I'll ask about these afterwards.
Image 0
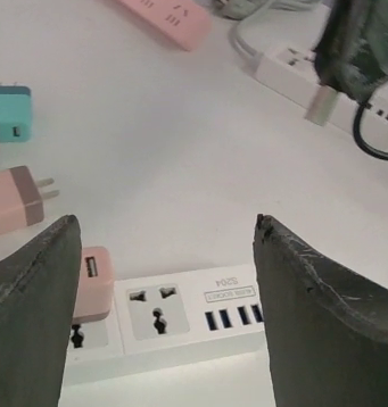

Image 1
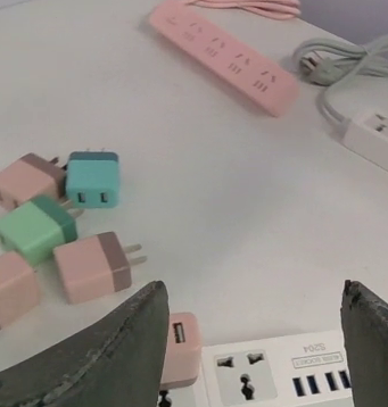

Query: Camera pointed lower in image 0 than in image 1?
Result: yes
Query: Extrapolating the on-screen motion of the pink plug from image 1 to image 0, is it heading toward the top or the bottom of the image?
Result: the top
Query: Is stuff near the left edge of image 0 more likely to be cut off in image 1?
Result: no
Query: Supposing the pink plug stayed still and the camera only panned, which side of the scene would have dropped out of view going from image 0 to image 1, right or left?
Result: right
